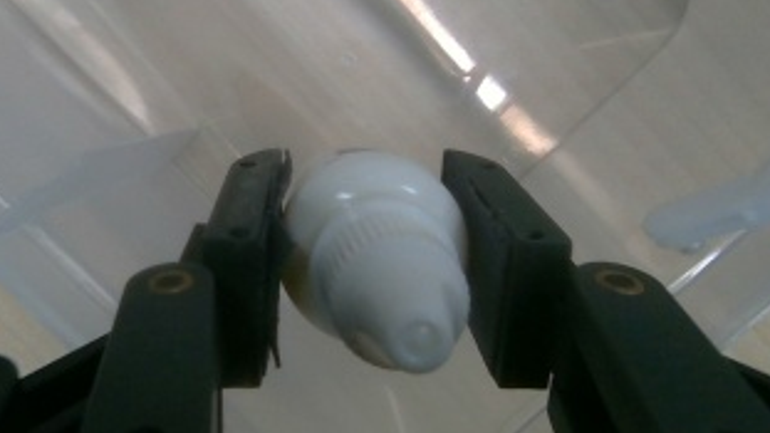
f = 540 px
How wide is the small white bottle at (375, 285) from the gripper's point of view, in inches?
around 1.1 in
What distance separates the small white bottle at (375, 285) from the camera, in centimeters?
around 7.0 cm
